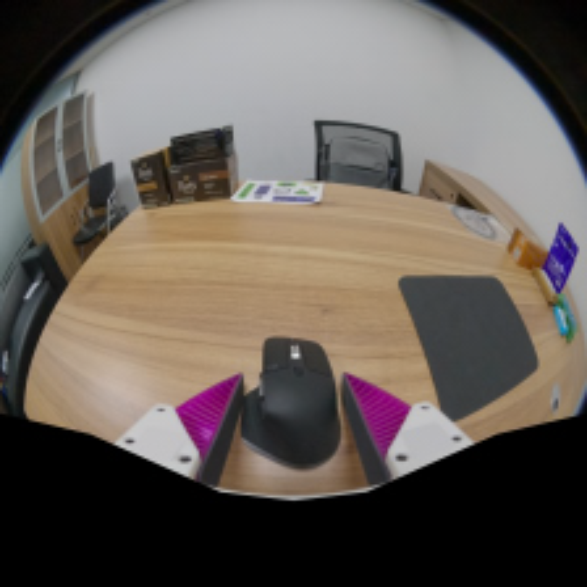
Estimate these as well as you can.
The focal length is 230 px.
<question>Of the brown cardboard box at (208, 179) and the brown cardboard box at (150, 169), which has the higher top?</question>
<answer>brown cardboard box at (150, 169)</answer>
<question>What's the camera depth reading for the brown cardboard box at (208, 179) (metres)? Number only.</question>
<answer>0.434</answer>
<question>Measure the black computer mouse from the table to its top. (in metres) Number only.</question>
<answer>0.047</answer>
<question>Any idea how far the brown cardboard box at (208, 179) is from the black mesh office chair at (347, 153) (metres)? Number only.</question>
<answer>0.637</answer>
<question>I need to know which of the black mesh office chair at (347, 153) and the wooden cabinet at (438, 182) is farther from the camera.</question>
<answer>wooden cabinet</answer>
